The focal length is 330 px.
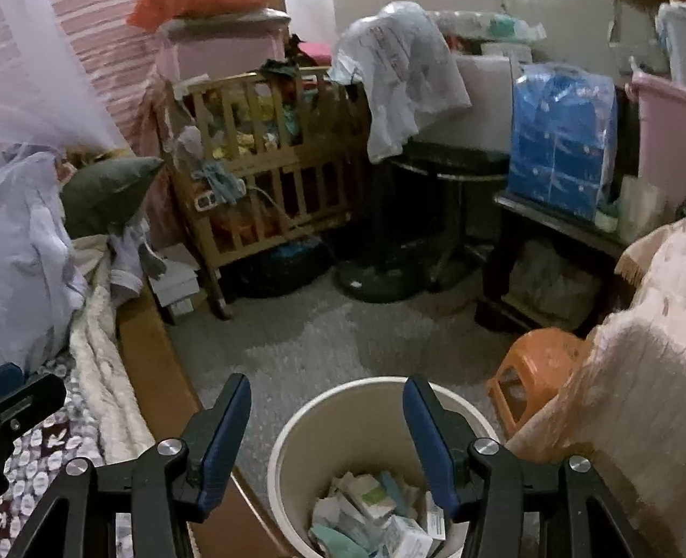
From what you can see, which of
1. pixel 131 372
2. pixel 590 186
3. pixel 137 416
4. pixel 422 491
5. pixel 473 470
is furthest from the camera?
pixel 590 186

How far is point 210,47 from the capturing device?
0.969 meters

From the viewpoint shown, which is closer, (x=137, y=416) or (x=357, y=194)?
(x=137, y=416)

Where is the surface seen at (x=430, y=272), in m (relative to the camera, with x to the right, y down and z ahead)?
(0.335, -0.026, 1.240)

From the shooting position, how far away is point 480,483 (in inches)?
2.58

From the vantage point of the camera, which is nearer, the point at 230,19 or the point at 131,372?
the point at 131,372

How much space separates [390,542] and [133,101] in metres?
1.784

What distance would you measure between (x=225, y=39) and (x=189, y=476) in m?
1.405

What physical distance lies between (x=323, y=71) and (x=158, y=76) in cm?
62.5

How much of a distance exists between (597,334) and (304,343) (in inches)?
33.37

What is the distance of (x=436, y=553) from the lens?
0.336 m

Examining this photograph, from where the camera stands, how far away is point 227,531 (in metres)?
0.187

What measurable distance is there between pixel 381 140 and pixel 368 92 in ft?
0.498

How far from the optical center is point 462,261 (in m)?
1.301

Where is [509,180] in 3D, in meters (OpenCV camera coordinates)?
(0.458, -0.274, 0.807)

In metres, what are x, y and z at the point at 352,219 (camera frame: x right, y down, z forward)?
(0.039, -0.243, 1.351)

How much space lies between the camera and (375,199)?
1216 millimetres

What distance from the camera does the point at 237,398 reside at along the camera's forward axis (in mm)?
99

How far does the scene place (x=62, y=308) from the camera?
0.325 metres

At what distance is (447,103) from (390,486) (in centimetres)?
102.0

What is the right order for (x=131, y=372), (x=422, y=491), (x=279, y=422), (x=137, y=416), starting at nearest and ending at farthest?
(x=137, y=416) → (x=131, y=372) → (x=422, y=491) → (x=279, y=422)

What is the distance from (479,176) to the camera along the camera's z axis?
0.914 meters

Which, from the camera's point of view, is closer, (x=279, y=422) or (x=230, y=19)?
(x=279, y=422)
